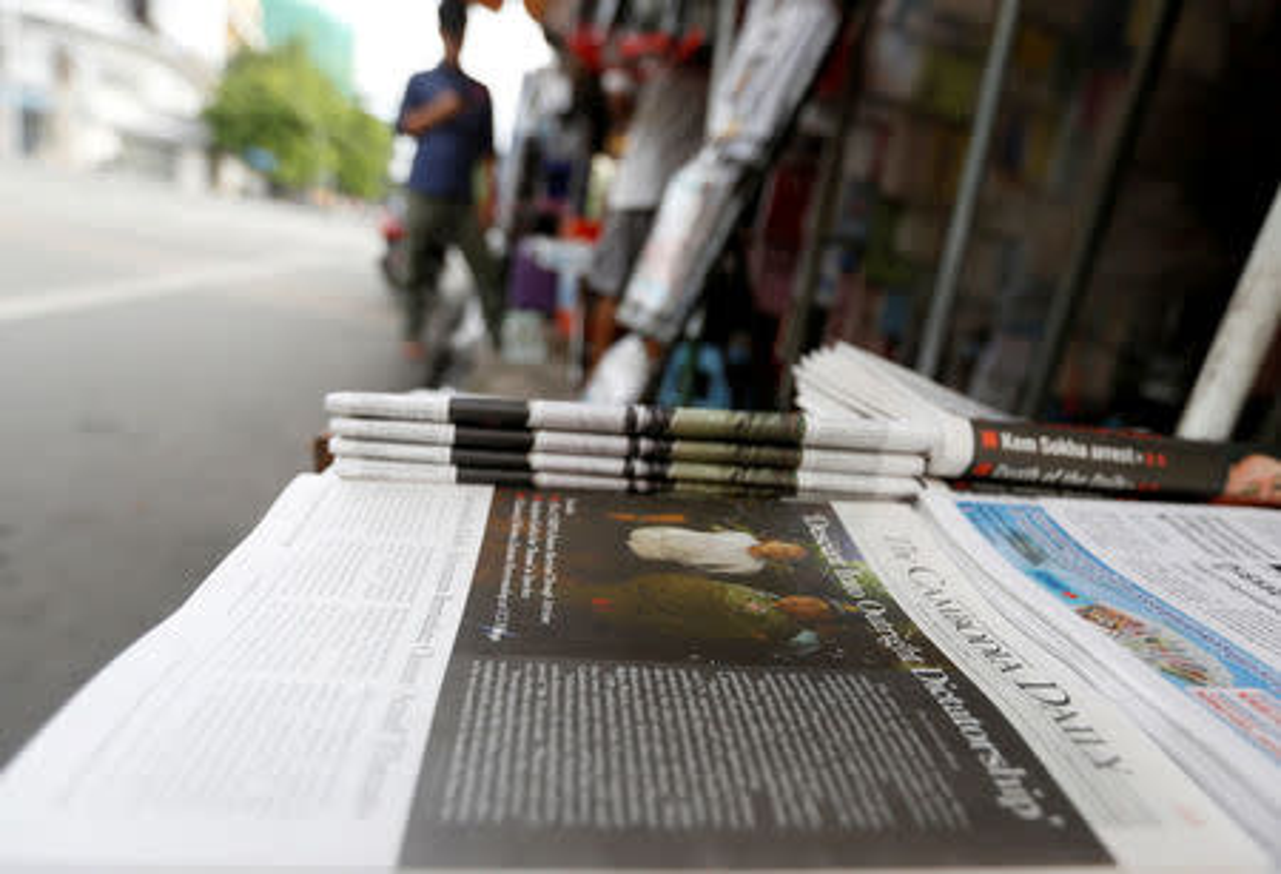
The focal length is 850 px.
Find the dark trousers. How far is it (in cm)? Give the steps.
Pixel: (431, 251)
Endpoints: (431, 197), (493, 340)
Apparent span = √((493 - 431)² + (340 - 197)²) = 156 px
Real span ≈ 72.1 cm
Distance = focal length × real span / apparent span = 850 × 72.1 / 156 = 392.9 cm
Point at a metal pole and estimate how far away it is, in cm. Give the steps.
Pixel: (821, 217)
Endpoints: (781, 408), (863, 15)
Apparent span = √((863 - 781)² + (408 - 15)²) = 401 px
Real span ≈ 122.1 cm
Distance = focal length × real span / apparent span = 850 × 122.1 / 401 = 258.8 cm
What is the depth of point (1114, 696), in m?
1.071
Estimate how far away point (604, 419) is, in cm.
130.6
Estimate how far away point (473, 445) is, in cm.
131.6
